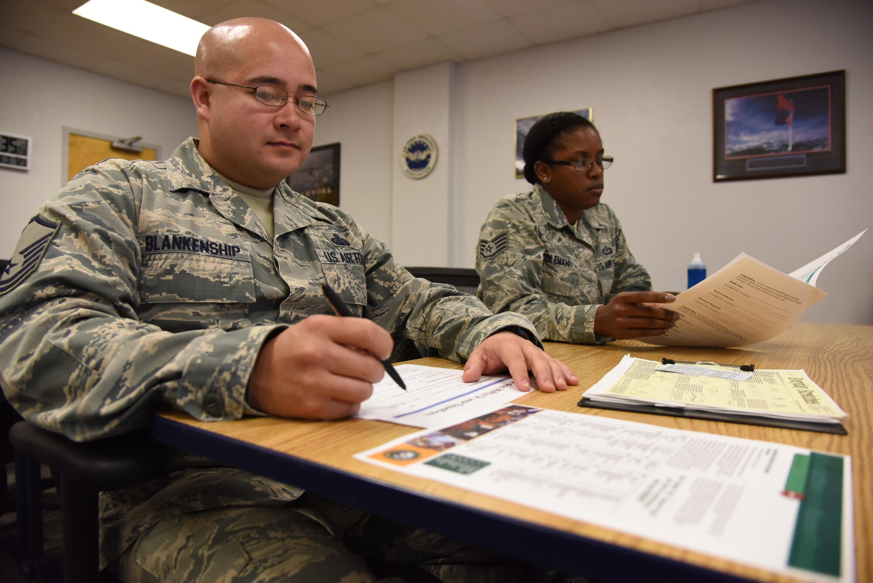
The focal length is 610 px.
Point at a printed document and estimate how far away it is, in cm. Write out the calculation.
Position in the image: (717, 391)
Edges: (588, 389), (845, 414)
Apparent size = sqrt((845 - 588)**2 + (414 - 389)**2) = 258 px
Actual size ~ 23.7 cm
Distance = focal length * actual size / apparent size = 610 * 23.7 / 258 = 56.0 cm
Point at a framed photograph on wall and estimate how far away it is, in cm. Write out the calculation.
Position in the image: (780, 128)
Edges: (714, 142), (845, 112)
Apparent size = sqrt((845 - 714)**2 + (142 - 112)**2) = 134 px
Actual size ~ 48.9 cm
Distance = focal length * actual size / apparent size = 610 * 48.9 / 134 = 222.6 cm
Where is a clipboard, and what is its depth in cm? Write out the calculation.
Position in the image: (716, 415)
Edges: (583, 397), (845, 429)
Apparent size = sqrt((845 - 583)**2 + (429 - 397)**2) = 264 px
Actual size ~ 21.0 cm
Distance = focal length * actual size / apparent size = 610 * 21.0 / 264 = 48.5 cm
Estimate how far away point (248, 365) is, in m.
0.48
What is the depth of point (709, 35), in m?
2.36
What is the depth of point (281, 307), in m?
0.76
